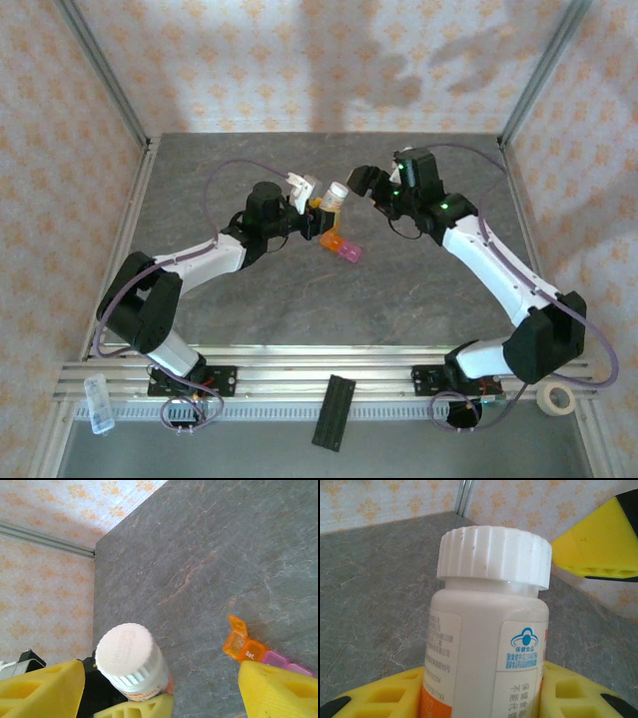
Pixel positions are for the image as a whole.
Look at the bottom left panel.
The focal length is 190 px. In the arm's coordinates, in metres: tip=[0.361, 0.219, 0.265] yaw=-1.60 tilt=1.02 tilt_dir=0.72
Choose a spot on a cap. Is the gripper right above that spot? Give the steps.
Cap: pixel (123, 651)
Spot straight below the gripper: (300, 651)
Offset right in the picture ~ -0.042 m
Offset up in the picture ~ 0.008 m
Picture right, in the arm's axes = (cos(yaw), sin(yaw)) = (cos(-1.60), sin(-1.60)) = (-0.029, -1.000)
Picture up, in the arm's axes = (-sin(yaw), cos(yaw)) = (1.000, -0.029)
Move = offset right * picture right + offset up * picture up = -0.042 * (-0.029, -1.000) + 0.008 * (1.000, -0.029) = (0.009, 0.042) m
Goal = tip + move = (0.361, 0.219) + (0.009, 0.042) = (0.370, 0.261) m
Distance to move = sqrt(0.009**2 + 0.042**2) = 0.043 m
Lined up (within 0.02 m)? 0.043 >= 0.02, so no
